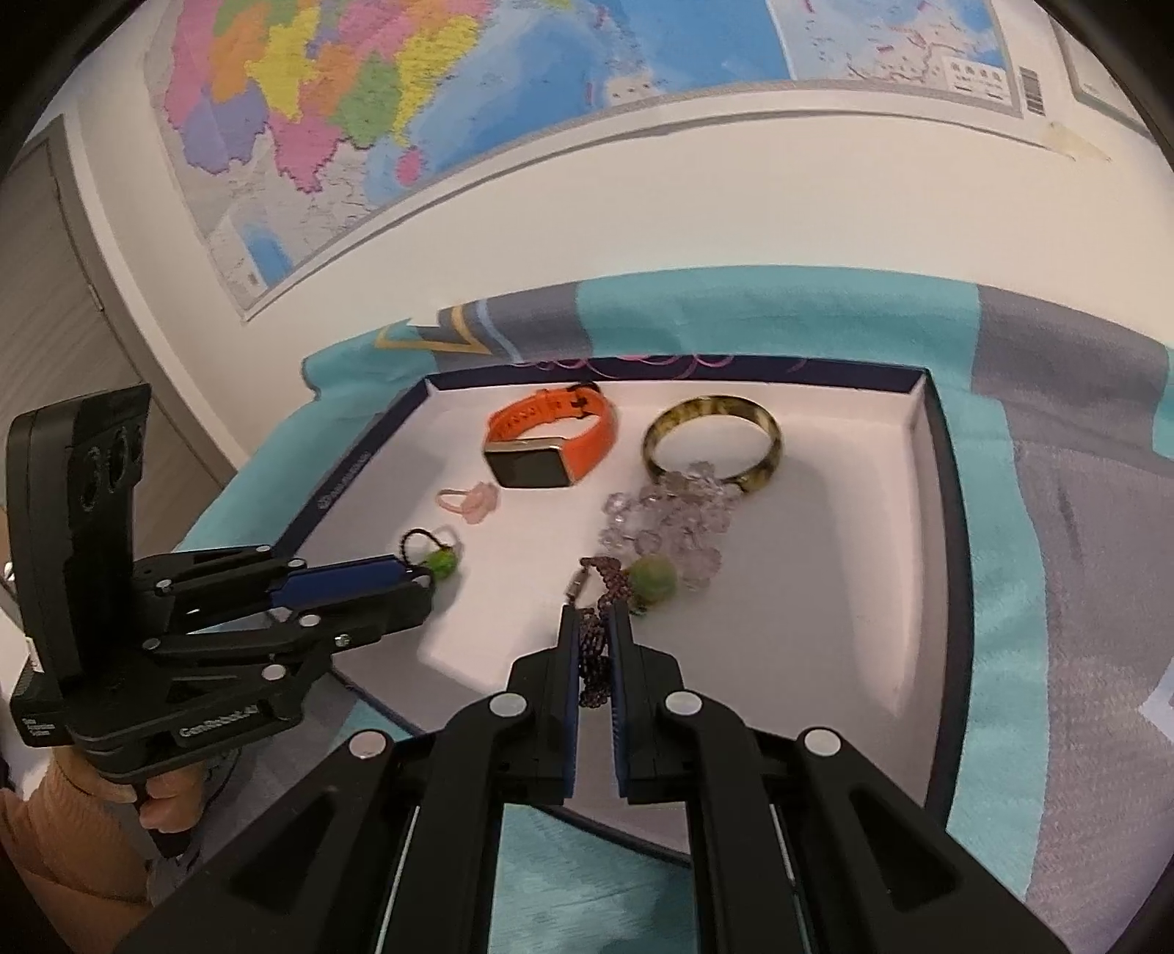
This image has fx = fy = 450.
distance camera the pink charm
(Unit: inches)
about 8.1 inches
Any idea how wide the orange watch is, in inches?
about 2.5 inches
Can you estimate how far the orange watch located at [519, 461] is from the pink charm located at [478, 501], in inches?
about 1.1 inches
Camera distance of the orange watch, in inches?
about 7.9 inches
